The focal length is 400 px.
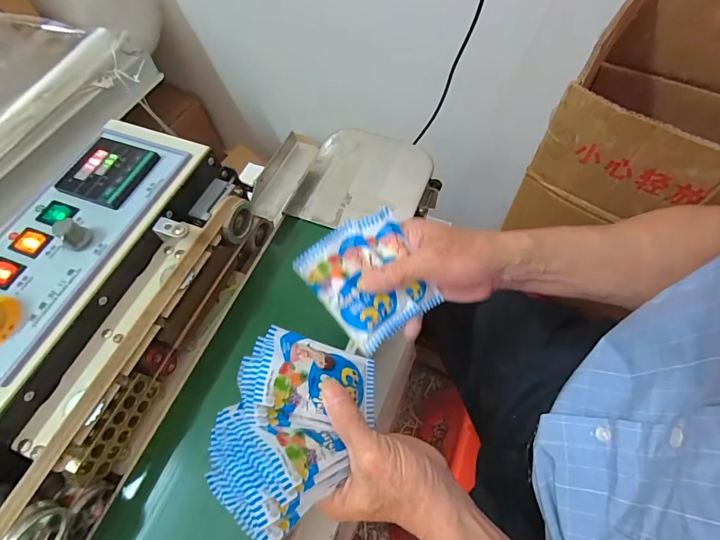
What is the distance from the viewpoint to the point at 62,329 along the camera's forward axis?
0.33m

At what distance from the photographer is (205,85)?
142.8cm

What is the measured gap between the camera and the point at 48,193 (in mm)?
396

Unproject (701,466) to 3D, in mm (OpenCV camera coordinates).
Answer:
(172, 99, 191)

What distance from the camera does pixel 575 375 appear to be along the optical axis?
346 mm

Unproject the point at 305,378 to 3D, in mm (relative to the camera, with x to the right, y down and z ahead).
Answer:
(-42, 85, 311)

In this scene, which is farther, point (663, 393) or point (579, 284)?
point (579, 284)

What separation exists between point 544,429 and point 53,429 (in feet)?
1.31

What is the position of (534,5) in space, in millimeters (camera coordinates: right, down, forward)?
(285, -429, 643)

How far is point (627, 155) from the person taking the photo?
1.315 feet

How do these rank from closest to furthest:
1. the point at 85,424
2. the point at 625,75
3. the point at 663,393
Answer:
the point at 663,393 < the point at 85,424 < the point at 625,75

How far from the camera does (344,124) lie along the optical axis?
3.987ft

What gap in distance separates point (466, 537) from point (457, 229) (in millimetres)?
233

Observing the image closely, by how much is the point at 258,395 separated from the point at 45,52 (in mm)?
1103

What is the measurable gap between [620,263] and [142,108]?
101.5 centimetres

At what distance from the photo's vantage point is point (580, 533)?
0.29 meters

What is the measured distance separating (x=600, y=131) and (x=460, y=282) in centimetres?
23.4

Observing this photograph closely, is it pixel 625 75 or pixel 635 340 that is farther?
pixel 625 75

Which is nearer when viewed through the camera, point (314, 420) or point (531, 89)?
point (314, 420)

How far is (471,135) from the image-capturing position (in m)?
0.85

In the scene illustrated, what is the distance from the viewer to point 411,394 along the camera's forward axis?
3.924 feet

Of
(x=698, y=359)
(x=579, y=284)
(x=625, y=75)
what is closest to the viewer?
(x=698, y=359)

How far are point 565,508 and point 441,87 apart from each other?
38.92 inches
